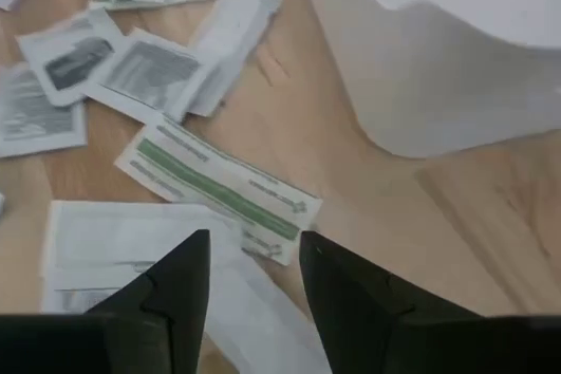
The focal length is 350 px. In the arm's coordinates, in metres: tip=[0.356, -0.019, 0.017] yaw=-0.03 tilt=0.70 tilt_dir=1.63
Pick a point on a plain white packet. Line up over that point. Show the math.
Plain white packet: pixel (31, 127)
Where the gripper would land: (263, 257)
Gap right in the image: about -0.112 m
Gap up in the image: about 0.063 m
Image right, in the arm's axes = (cos(yaw), sin(yaw)) = (cos(-0.03), sin(-0.03)) = (1.000, -0.030)
Image up, in the arm's axes = (-sin(yaw), cos(yaw)) = (0.030, 1.000)
Move = gap right * image right + gap up * image up = -0.112 * (1.000, -0.030) + 0.063 * (0.030, 1.000) = (-0.110, 0.066) m
Goal = tip + move = (0.356, -0.019) + (-0.110, 0.066) = (0.246, 0.047) m
Length of the move = sqrt((-0.110)^2 + 0.066^2) = 0.128 m
Lined up before moving (within 0.02 m)? 0.128 >= 0.02, so no
